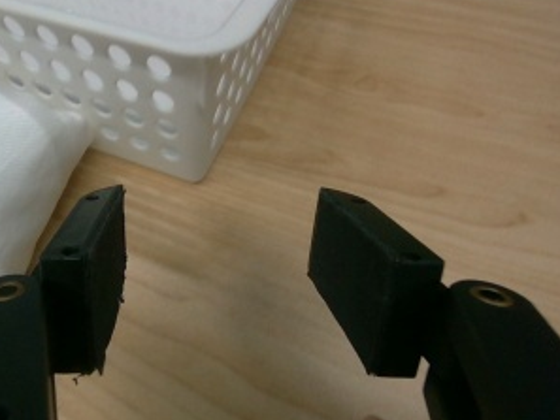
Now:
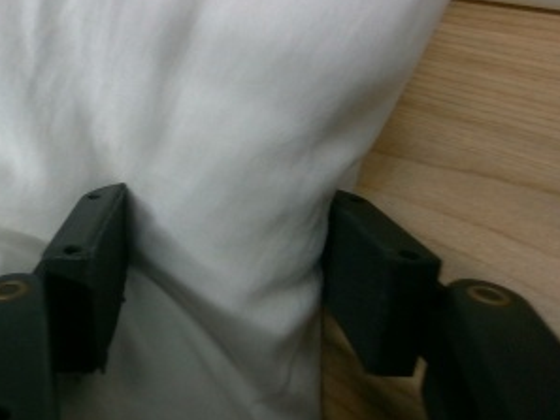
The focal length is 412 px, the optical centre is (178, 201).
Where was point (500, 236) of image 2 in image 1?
hidden
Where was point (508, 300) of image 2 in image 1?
on the gripper
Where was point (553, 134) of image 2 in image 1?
[131, 241]
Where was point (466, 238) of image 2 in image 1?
hidden
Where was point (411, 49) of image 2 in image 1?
[28, 195]
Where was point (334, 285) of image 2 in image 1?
on the gripper
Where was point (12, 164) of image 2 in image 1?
out of view
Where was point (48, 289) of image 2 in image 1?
on the gripper
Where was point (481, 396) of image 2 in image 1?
on the gripper
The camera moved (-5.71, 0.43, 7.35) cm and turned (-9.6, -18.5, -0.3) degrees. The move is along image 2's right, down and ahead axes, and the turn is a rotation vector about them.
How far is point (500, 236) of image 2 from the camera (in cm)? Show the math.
In image 1: hidden, so can't triangulate
Depth by eye ≈ 9.7 cm
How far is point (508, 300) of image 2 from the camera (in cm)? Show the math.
In image 1: it moves with the camera, so can't triangulate
Depth by eye ≈ 6.2 cm
